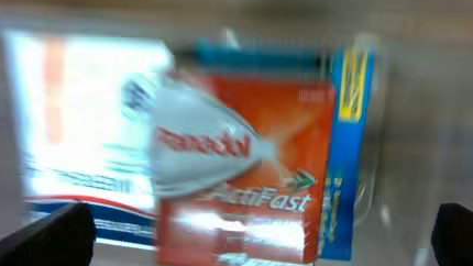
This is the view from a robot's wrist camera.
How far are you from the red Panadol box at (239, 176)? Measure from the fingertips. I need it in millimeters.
47 mm.
